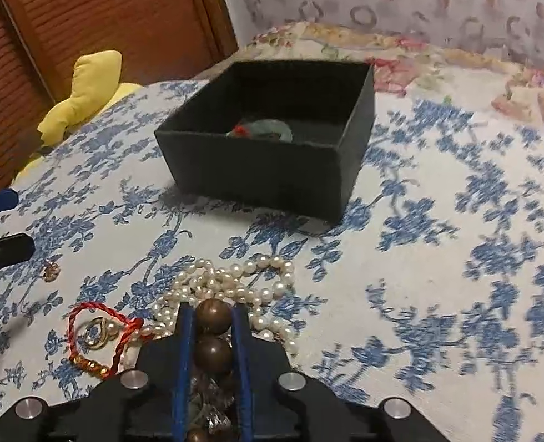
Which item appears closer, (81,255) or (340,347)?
(340,347)

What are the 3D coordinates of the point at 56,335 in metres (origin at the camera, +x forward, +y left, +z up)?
(0.179, 0.136, -0.074)

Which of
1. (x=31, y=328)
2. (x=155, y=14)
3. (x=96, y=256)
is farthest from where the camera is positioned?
(x=155, y=14)

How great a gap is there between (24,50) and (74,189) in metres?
0.703

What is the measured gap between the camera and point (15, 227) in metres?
0.273

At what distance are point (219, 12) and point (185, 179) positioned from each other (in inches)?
59.39

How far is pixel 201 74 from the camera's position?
1.091m

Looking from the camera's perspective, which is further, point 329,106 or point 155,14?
point 155,14

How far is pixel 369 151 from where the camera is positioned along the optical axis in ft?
0.846

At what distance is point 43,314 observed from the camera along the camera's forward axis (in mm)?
192

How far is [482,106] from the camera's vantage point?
798 millimetres

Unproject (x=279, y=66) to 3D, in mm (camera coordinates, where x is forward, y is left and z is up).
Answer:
(280, -11, 135)

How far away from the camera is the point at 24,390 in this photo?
15.0cm

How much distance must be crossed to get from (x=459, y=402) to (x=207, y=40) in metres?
1.412

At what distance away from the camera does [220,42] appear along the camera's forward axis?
1.304 metres

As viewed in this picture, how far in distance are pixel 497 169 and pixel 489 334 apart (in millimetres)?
140

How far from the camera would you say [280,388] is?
7.8cm
